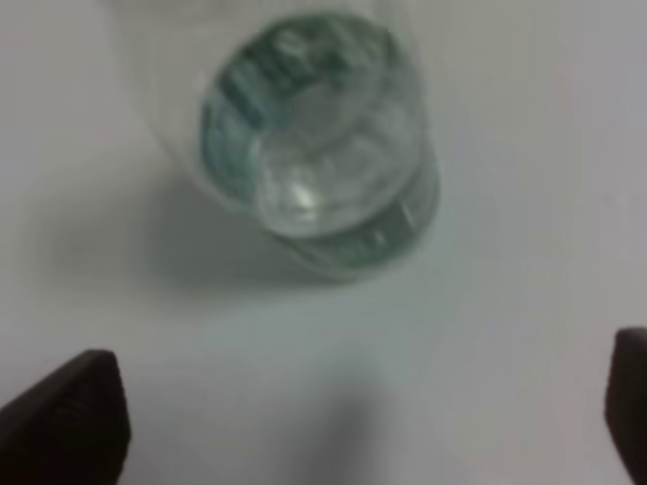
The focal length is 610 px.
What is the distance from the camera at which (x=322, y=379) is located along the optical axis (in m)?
0.191

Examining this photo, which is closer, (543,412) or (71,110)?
(543,412)

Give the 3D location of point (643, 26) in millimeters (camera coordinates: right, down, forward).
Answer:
(100, -66, 193)

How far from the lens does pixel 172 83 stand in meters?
0.231

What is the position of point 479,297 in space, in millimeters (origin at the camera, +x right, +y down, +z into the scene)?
(47, 18, 186)

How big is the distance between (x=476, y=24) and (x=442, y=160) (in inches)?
1.90

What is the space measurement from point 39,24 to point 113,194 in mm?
85

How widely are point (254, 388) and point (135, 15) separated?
0.152 metres

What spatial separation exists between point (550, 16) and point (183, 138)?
0.430ft

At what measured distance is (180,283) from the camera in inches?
8.28

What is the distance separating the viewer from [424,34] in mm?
210

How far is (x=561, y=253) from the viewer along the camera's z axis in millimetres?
182

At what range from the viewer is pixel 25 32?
0.253 meters

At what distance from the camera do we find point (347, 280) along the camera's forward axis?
0.644 ft

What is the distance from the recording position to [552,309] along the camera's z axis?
0.179m
